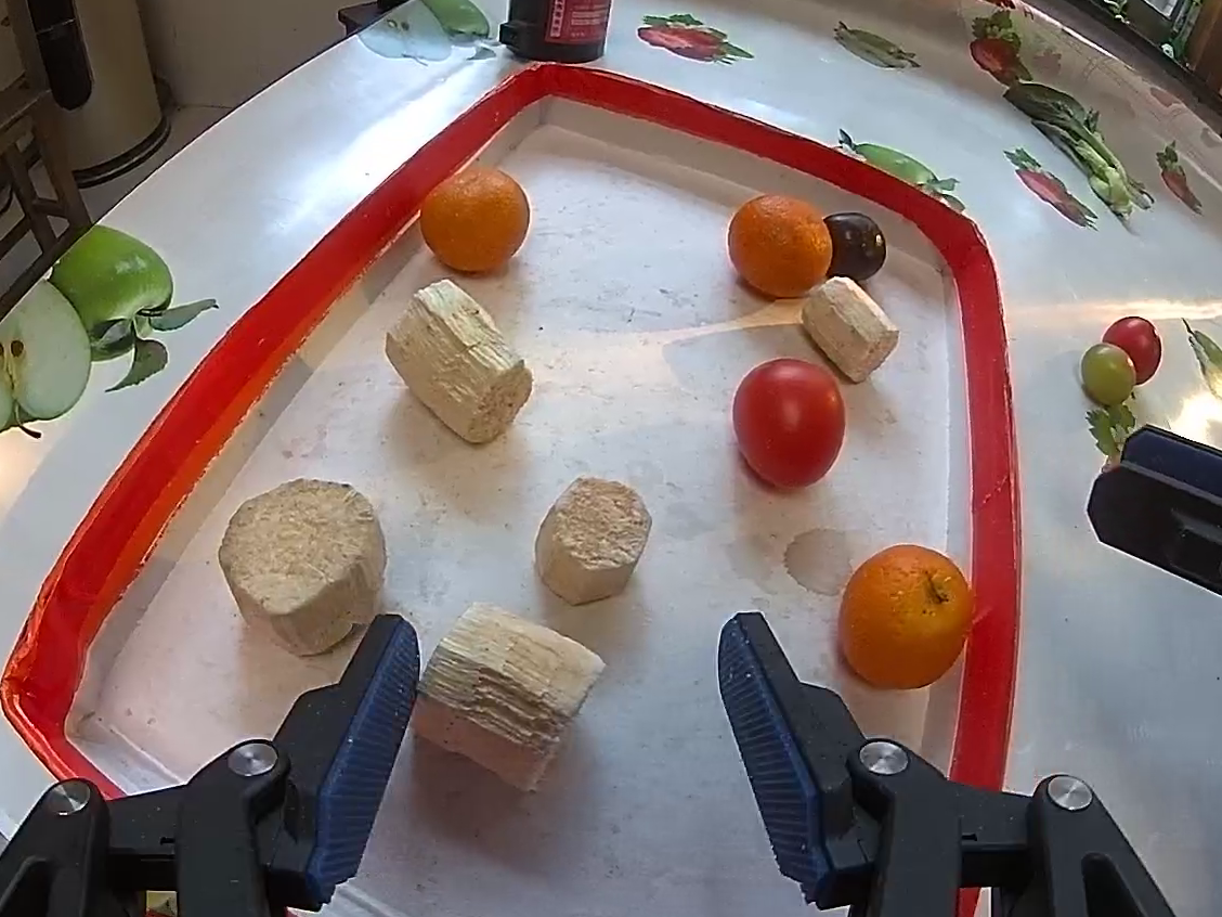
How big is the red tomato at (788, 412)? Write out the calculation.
Actual size ≈ 3.4 cm
Edges: (788, 359), (788, 487)
Size in pixels = 487 − 359 = 128 px
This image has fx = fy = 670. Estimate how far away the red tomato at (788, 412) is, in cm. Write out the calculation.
Depth = focal length × actual size ÷ size in pixels = 670 × 3.4 ÷ 128 = 17.8 cm
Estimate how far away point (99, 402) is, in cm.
16.8
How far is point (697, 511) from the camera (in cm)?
17.3
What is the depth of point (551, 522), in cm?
14.6
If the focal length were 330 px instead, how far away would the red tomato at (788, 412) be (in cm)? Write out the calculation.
Depth = focal length × actual size ÷ size in pixels = 330 × 3.4 ÷ 128 = 8.8 cm
